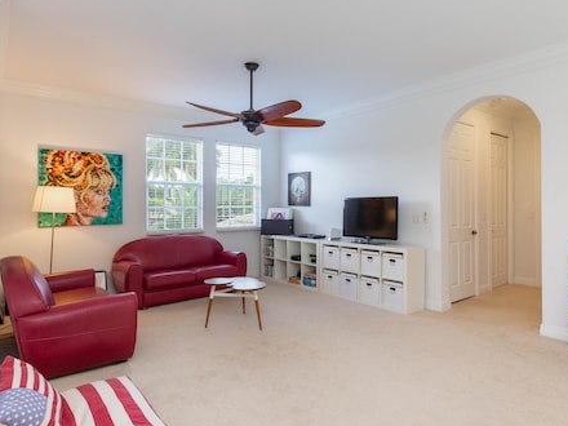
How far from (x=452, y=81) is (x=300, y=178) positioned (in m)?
2.87

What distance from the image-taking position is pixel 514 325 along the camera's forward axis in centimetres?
398

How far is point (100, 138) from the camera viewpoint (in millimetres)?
5108

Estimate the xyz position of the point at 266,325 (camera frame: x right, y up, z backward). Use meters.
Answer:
(-0.18, -1.16, -4.03)

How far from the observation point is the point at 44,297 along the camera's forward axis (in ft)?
9.66

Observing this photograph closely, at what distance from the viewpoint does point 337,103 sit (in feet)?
18.2

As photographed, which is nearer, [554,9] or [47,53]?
[554,9]

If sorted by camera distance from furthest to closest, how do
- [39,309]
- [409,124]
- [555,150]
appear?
[409,124] > [555,150] > [39,309]

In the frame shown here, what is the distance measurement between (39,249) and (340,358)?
12.3 feet

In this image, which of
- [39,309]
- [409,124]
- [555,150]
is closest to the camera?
[39,309]

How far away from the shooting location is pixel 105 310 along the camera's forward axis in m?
3.00

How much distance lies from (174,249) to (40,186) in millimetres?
1792

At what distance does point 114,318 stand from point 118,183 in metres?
2.65

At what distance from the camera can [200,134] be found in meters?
5.98

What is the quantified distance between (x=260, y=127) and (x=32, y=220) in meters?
2.96

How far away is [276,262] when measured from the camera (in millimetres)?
6409

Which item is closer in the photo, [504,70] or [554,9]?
[554,9]

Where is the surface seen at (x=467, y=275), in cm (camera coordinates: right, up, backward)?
(245, -83, -517)

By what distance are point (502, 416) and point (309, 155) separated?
465 centimetres

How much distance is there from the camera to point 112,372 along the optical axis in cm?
298

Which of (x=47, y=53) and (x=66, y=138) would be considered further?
(x=66, y=138)

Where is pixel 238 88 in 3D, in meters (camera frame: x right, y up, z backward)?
(-0.56, 1.52, -4.73)

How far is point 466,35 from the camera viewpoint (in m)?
3.29
